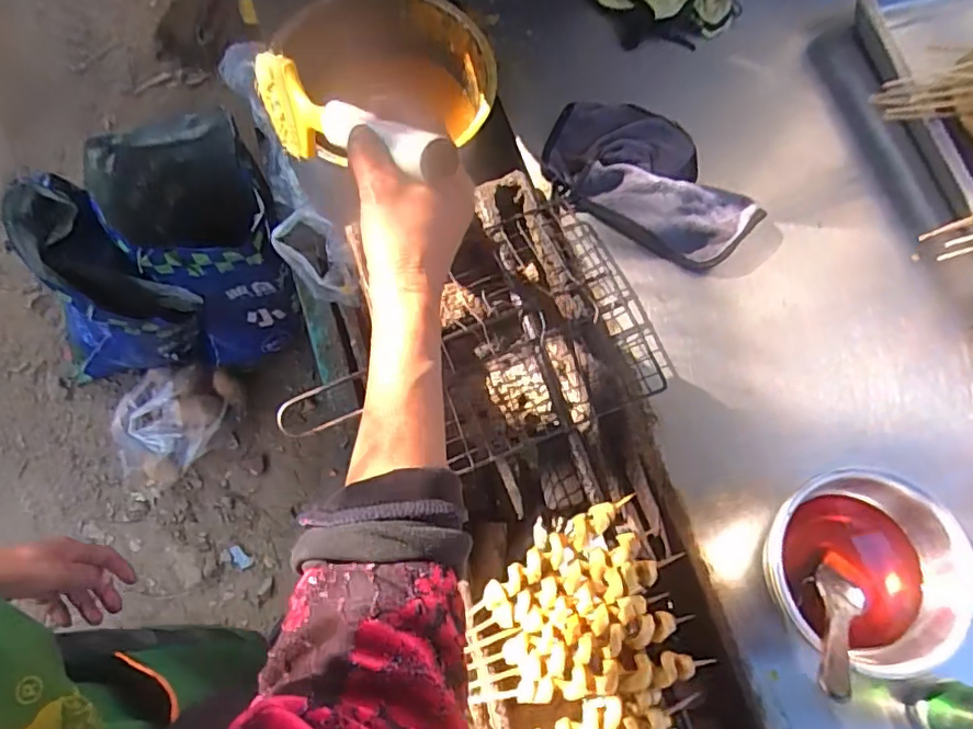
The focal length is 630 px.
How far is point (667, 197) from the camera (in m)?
0.606
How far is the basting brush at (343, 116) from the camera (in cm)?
44.4
